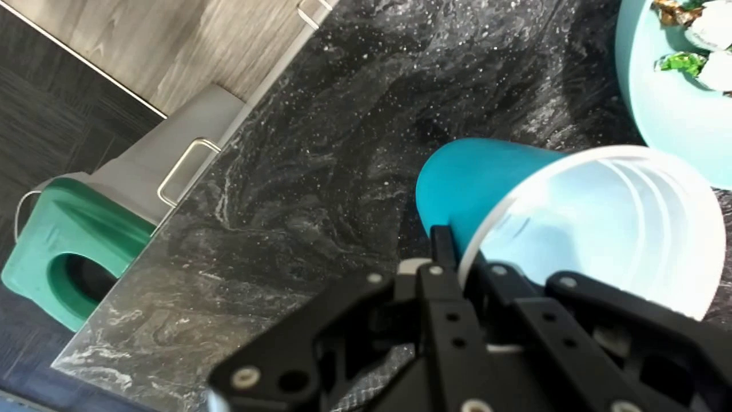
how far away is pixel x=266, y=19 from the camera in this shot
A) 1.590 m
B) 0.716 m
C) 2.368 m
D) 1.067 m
D) 1.067 m
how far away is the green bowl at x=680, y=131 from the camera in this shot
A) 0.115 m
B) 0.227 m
B) 0.227 m
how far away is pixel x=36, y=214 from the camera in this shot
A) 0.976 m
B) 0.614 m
B) 0.614 m
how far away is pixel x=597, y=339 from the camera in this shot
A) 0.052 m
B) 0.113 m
B) 0.113 m
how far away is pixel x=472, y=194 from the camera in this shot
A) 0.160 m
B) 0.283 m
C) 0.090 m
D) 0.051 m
A) 0.160 m
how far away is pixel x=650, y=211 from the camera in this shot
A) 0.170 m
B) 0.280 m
A) 0.170 m
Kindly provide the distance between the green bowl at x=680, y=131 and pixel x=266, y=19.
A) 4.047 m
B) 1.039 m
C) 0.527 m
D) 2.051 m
B) 1.039 m
